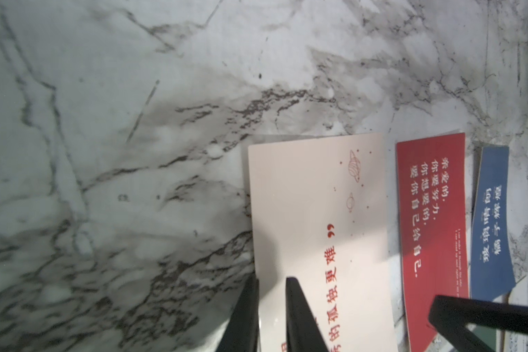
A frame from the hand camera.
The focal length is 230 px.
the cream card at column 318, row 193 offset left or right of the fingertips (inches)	right: 0.9
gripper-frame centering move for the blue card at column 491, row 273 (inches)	right: 8.2, down: 3.9
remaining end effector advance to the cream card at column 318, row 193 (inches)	1.0
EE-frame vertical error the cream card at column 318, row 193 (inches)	up: 1.1
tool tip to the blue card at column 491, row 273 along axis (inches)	3.3
